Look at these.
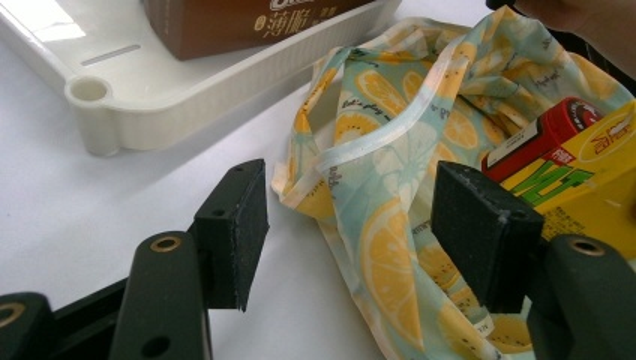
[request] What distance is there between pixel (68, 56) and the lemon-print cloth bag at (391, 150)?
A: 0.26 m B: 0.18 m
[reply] B
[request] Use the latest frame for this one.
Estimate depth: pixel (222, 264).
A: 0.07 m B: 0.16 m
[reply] A
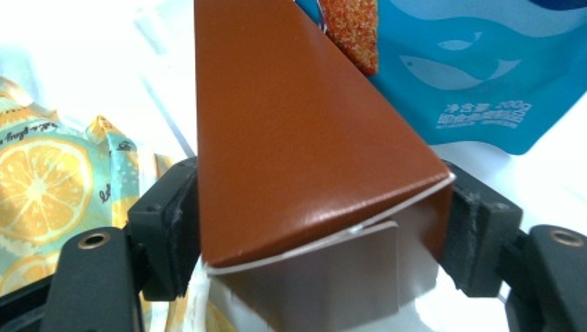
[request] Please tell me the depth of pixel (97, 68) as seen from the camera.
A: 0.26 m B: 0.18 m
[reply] A
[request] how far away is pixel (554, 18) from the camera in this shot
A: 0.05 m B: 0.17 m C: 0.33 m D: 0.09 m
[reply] D
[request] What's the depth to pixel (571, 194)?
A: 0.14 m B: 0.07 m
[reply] A
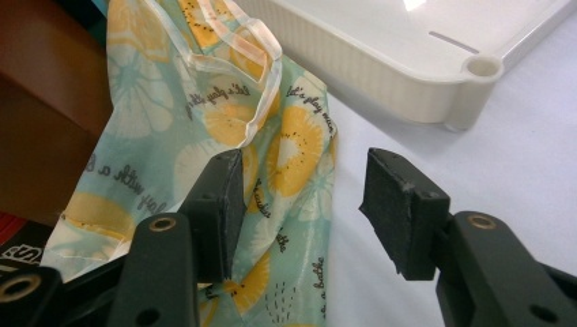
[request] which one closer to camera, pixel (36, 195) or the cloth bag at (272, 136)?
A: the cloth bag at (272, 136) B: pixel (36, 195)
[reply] B
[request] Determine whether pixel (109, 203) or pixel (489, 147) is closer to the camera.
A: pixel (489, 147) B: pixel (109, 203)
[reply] B
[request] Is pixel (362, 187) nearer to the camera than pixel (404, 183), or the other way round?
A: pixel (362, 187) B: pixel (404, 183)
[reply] B
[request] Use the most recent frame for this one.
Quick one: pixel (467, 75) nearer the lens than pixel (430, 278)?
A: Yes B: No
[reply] B
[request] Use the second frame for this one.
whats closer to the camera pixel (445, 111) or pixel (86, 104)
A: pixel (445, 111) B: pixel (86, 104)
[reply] A
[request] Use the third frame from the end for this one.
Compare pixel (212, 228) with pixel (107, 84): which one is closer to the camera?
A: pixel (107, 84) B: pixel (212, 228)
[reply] B
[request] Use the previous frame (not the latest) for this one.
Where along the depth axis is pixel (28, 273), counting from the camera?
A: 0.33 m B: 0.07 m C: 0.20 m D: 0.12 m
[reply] D
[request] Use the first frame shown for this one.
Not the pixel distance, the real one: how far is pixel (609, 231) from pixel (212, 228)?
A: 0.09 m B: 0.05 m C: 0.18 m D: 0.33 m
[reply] C
